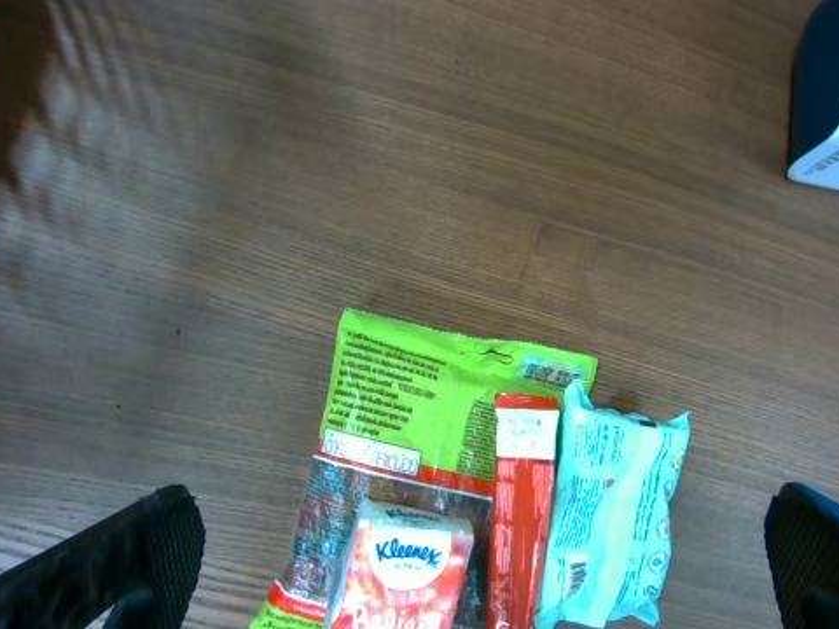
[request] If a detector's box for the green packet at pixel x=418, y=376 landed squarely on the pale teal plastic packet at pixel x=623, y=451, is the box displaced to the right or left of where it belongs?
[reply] right
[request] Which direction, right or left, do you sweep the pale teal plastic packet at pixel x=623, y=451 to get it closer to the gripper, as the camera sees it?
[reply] left
